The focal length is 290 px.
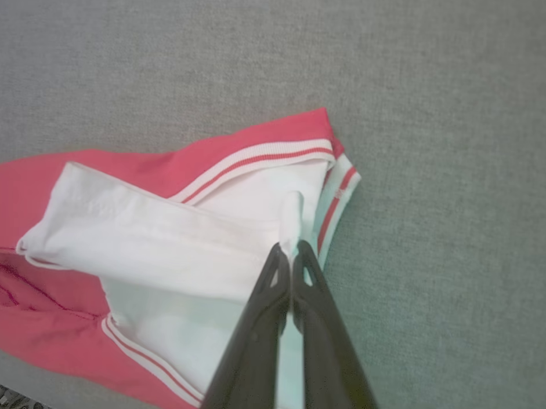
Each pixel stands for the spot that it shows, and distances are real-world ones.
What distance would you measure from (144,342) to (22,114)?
0.208 meters

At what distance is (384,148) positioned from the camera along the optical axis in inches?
6.47

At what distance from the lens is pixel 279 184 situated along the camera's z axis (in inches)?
5.91

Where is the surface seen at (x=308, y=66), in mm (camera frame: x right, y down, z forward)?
(22, -84, 180)

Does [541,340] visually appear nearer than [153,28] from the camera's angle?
Yes

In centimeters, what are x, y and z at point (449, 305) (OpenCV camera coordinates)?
(9.9, 5.6, 15.1)

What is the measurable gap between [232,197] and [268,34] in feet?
0.363

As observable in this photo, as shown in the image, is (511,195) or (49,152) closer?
(511,195)

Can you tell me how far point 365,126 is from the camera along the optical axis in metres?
0.168

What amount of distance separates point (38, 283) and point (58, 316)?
0.034m

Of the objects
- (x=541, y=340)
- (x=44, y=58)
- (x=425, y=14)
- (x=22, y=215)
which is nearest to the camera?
(x=541, y=340)

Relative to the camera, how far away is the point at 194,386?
0.168 m

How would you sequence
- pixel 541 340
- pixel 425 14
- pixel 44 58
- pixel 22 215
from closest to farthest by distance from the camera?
pixel 541 340 → pixel 425 14 → pixel 22 215 → pixel 44 58

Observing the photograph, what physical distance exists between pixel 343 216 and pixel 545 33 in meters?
0.155

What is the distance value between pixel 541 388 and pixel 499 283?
0.064 meters

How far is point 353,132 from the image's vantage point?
0.555 ft

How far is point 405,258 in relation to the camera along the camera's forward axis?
15.7cm

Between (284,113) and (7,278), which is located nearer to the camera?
(284,113)

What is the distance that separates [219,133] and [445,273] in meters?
0.160

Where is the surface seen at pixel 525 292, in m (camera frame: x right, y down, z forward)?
(0.138, 0.048, 0.143)

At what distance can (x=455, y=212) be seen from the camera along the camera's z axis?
153 mm

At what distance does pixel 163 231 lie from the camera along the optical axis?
0.451 feet

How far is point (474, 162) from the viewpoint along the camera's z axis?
15.3cm
